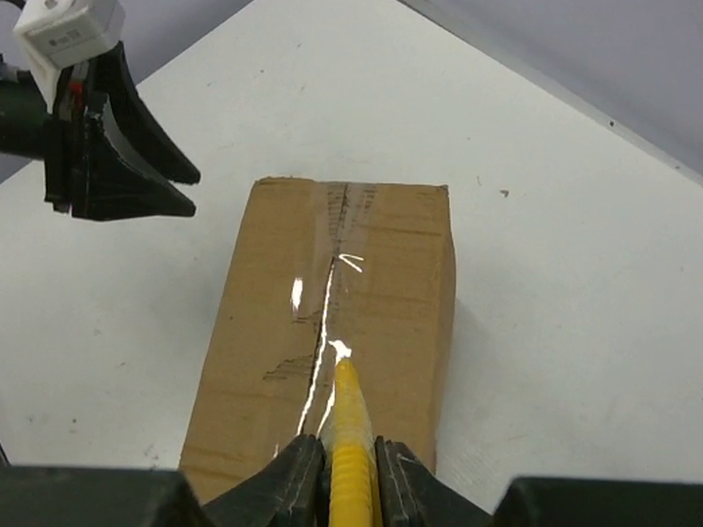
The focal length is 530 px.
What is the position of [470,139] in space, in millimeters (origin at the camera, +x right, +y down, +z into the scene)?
(130, -137, 586)

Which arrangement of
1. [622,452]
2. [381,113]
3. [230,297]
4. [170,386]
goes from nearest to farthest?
[230,297] < [622,452] < [170,386] < [381,113]

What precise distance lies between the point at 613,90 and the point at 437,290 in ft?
1.316

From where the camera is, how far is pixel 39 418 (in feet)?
1.761

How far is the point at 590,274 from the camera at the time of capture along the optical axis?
0.500 metres

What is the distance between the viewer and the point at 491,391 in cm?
47.0

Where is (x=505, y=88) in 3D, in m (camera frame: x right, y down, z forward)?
(0.176, -0.200, 0.608)

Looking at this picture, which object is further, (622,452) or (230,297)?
(622,452)

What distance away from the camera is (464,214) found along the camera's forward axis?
0.549 m

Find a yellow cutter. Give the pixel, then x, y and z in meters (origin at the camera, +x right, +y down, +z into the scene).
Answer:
(355, 468), at (0.001, 0.043, 0.110)

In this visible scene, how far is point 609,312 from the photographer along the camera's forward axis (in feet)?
1.583

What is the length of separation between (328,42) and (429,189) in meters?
0.406

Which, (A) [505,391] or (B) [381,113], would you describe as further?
(B) [381,113]

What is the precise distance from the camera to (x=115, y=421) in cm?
52.2

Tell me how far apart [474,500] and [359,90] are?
46.4cm

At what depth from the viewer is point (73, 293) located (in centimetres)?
59.6

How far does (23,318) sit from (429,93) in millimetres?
531

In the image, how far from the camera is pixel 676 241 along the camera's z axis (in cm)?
49.9
